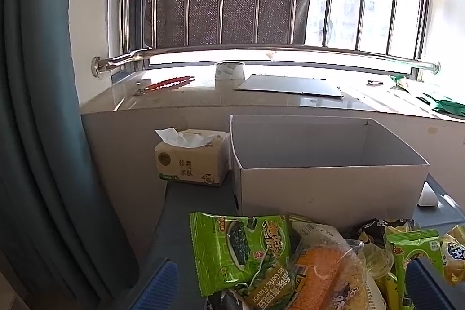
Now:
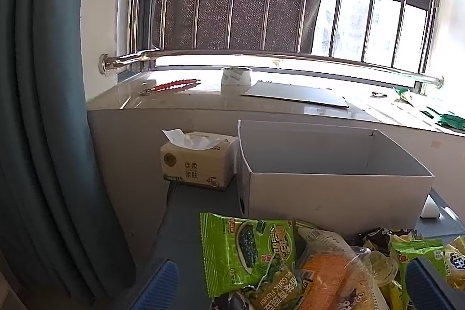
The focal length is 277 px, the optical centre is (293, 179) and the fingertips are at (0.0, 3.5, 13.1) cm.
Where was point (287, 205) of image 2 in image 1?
[280, 199]
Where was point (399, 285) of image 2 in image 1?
[394, 277]
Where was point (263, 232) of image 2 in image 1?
[254, 229]
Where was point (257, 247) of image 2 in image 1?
[249, 244]
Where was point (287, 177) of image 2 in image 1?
[278, 171]
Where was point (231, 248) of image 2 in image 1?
[222, 247]
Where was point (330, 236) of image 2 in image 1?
[324, 229]
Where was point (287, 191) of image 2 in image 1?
[279, 185]
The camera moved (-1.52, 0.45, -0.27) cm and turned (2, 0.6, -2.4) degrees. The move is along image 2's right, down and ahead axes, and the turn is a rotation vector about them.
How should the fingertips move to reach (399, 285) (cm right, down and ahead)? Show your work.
Match in image 1: (394, 277)
Lens distortion: too large to triangulate
Depth by eye ≈ 30.5 cm
Right of the camera ≈ 13.0 cm
Down from the camera ≈ 13.0 cm
From the fingertips = (right, down, depth) - fingertips = (13.0, 13.0, 30.5) - (0.0, 3.5, 13.1) = (13.0, 9.5, 17.4) cm
Would the fingertips close on that exact spot? no
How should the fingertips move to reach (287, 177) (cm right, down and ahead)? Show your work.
Match in image 1: (278, 171)
Lens distortion: small
Without the rotation = (278, 171) rotated by (-2, -0.6, 2.4) degrees = (275, 180)
Parallax in x = 275 - 287 = -12 px
Pixels from centre = 275 - 293 = -18 px
Depth = (focal length × move right - pixels from centre × move ahead) / parallax = (277 × (-1.52) - (-18) × (-0.27)) / (-12) = (-421.04 - 4.86) / (-12) = -425.9 / (-12) = 35.5 cm
Right of the camera = (x - centre x) × depth / focal length = (287 - 293) × 35.5 / 277 = -0.8 cm
Down from the camera = (y - centre y) × depth / focal length = (177 - 179) × 35.5 / 277 = -0.3 cm
From the fingertips = (right, down, depth) - fingertips = (-0.8, -0.3, 35.5) - (0.0, 3.5, 13.1) = (-0.8, -3.8, 22.4) cm
Would the fingertips close on that exact spot? no
